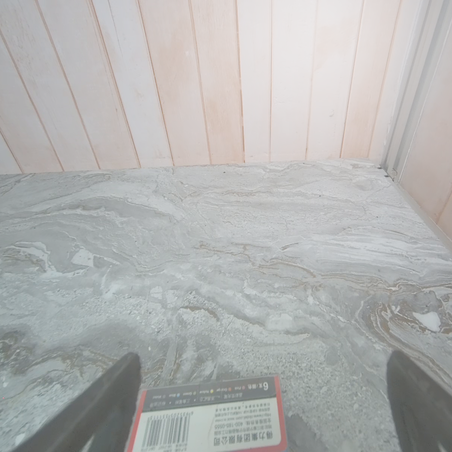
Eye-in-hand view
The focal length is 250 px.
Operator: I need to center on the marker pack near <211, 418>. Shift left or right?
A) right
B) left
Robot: B)
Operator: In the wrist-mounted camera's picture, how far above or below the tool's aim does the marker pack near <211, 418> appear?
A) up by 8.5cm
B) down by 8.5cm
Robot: B)
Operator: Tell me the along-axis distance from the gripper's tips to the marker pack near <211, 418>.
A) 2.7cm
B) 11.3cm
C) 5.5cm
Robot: A)
